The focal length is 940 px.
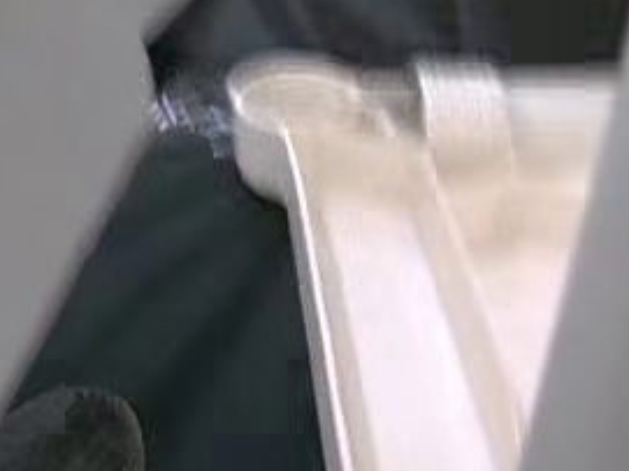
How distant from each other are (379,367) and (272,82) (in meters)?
0.148

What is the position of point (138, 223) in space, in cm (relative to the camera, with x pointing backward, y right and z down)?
(-37.2, -6.8, -0.4)

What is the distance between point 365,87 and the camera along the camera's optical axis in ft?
1.215

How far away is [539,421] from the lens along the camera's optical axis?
0.053m

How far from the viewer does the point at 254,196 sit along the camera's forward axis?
1.270 ft

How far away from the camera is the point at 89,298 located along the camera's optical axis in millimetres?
332

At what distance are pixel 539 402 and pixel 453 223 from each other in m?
0.282

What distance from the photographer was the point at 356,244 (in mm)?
323

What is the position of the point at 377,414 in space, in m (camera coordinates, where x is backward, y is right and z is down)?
(-0.252, 0.018, 0.049)

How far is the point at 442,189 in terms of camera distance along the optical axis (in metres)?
0.349

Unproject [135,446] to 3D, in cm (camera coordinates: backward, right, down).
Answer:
(-9.5, -1.8, 2.1)

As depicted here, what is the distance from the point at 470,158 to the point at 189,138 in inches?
5.26

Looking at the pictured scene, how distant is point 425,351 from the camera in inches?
10.98

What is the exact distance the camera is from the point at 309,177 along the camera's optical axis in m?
0.343

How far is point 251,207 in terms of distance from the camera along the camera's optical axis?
38.5 centimetres
